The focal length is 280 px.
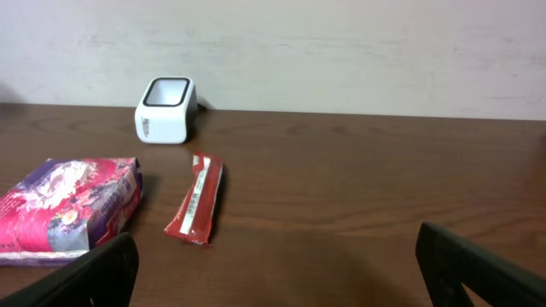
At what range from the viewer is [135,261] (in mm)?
94

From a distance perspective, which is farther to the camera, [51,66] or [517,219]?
[51,66]

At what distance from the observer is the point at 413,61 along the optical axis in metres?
0.54

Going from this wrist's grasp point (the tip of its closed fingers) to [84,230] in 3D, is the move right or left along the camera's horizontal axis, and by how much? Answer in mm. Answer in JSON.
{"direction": "left", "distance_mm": 166}

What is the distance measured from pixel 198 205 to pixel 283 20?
38.3 cm

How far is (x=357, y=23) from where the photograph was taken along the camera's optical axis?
51.1 cm

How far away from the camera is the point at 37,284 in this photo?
0.215ft

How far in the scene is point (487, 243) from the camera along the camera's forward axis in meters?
0.30

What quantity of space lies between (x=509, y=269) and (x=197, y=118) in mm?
568

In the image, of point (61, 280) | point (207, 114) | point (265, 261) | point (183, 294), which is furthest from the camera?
point (207, 114)

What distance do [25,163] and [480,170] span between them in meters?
0.71

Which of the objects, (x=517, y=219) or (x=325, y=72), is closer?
(x=517, y=219)

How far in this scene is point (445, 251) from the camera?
0.259 feet

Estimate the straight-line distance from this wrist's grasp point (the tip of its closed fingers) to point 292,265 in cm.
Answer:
20.4

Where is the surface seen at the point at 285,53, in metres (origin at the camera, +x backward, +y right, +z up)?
(-0.546, 0.029, 0.196)

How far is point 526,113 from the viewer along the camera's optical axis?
58.3 cm

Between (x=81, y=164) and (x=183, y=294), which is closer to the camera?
(x=183, y=294)

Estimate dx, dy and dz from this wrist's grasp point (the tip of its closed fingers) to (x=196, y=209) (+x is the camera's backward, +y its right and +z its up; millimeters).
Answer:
(-211, -81, -28)

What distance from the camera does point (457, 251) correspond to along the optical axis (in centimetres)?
7.4

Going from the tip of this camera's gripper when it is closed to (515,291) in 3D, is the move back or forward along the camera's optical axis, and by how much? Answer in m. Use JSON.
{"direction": "back", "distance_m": 0.037}

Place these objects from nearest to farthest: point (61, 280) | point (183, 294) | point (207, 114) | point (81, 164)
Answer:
point (61, 280) < point (183, 294) < point (81, 164) < point (207, 114)

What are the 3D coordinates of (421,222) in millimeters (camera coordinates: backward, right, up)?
(-334, 183, -85)

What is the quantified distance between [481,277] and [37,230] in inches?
12.56

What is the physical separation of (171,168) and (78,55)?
1.210 feet

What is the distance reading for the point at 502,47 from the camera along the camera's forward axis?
1.700 ft

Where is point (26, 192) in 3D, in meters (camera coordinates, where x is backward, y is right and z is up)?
(-0.286, -0.255, -0.042)

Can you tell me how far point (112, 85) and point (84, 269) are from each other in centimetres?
63.6
